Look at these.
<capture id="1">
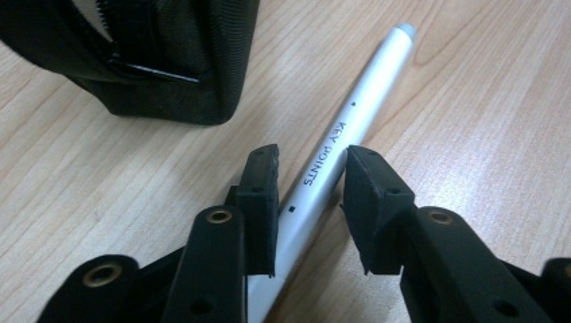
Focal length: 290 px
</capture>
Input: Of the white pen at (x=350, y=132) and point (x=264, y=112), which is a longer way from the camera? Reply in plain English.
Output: Of the white pen at (x=350, y=132) and point (x=264, y=112), the camera is farther from point (x=264, y=112).
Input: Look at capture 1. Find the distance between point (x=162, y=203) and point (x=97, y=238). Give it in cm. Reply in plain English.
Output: As the crow flies, point (x=162, y=203) to point (x=97, y=238) is 2.5 centimetres.
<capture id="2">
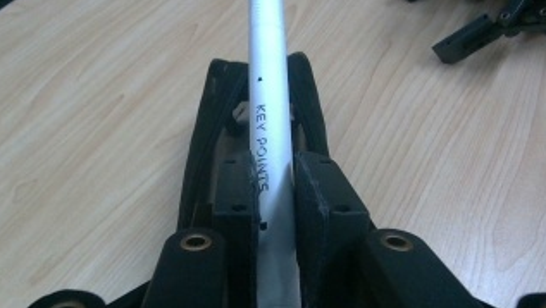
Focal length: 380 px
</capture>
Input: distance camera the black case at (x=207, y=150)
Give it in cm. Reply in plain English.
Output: The depth of the black case at (x=207, y=150) is 18.2 centimetres.
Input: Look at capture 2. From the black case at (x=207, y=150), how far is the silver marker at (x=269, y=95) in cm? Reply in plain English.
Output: The real-world distance between the black case at (x=207, y=150) and the silver marker at (x=269, y=95) is approximately 7.4 centimetres.
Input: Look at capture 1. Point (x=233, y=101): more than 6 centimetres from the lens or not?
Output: yes
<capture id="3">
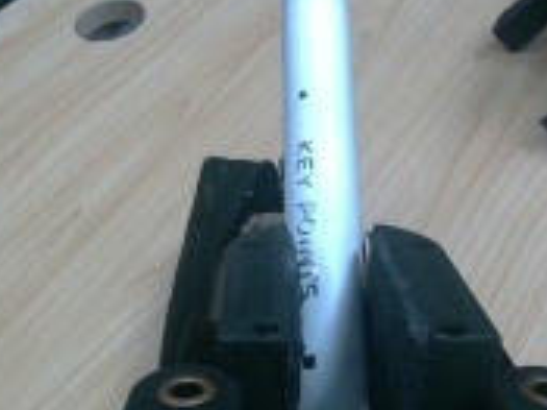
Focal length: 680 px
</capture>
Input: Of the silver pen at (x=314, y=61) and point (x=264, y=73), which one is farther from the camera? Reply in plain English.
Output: Of point (x=264, y=73) and the silver pen at (x=314, y=61), the more remote from the camera is point (x=264, y=73).
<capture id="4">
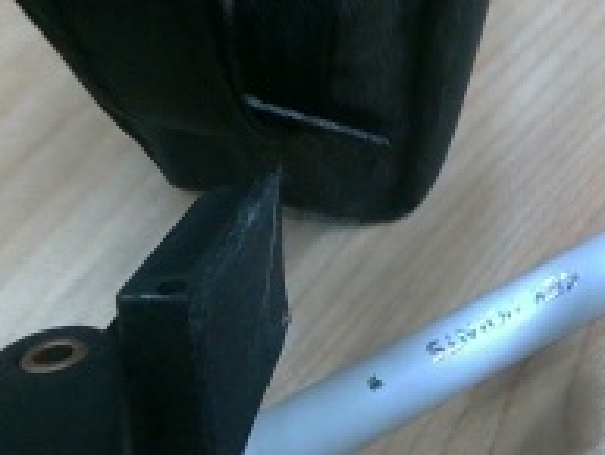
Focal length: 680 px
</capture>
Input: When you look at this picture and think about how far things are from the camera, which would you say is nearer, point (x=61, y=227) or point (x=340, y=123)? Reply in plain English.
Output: Of the two, point (x=61, y=227) and point (x=340, y=123), the one nearest the camera is point (x=340, y=123).
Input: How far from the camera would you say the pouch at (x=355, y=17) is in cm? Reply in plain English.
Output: The picture puts the pouch at (x=355, y=17) at a depth of 8.5 centimetres.
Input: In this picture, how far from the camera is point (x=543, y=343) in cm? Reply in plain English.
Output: The estimated depth of point (x=543, y=343) from the camera is 11.4 centimetres.
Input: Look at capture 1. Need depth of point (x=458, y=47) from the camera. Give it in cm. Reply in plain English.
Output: Looking through the camera, point (x=458, y=47) is about 14.0 centimetres away.
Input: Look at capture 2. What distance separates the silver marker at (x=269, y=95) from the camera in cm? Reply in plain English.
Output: The distance between the lens and the silver marker at (x=269, y=95) is 11.7 centimetres.
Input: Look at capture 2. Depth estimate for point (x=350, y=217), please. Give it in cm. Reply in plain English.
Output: The estimated depth of point (x=350, y=217) from the camera is 7.7 centimetres.
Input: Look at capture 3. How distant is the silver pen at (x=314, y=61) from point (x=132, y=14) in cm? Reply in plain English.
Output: Taking depth into account, point (x=132, y=14) and the silver pen at (x=314, y=61) are 38.6 centimetres apart.
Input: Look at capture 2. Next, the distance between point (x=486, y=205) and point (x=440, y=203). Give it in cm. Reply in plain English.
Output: The distance from point (x=486, y=205) to point (x=440, y=203) is 2.8 centimetres.
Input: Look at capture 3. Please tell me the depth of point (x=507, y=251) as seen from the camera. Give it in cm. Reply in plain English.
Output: The scene depth at point (x=507, y=251) is 31.8 centimetres.
